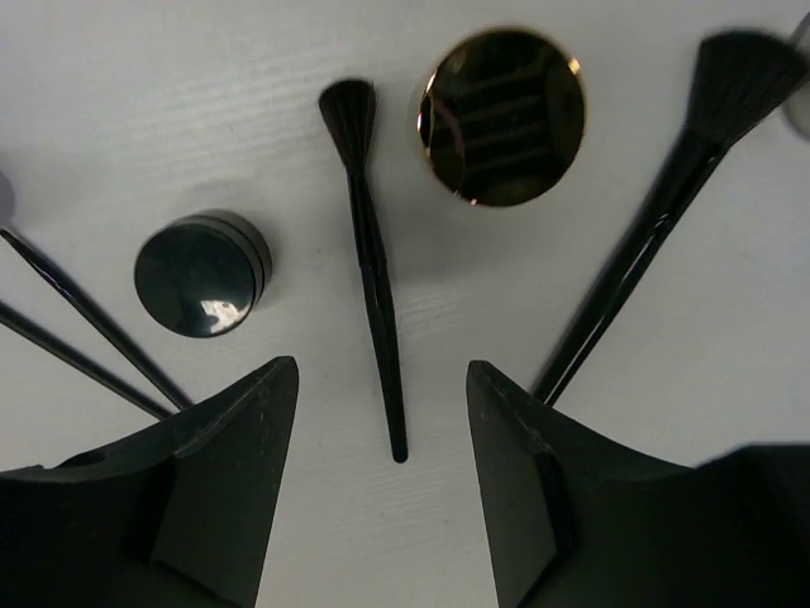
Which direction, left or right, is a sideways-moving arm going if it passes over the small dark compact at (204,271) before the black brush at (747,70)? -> right
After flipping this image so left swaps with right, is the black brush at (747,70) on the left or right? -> left
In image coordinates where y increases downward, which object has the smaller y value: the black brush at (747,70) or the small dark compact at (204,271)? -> the black brush
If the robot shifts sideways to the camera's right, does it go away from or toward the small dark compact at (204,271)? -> away from
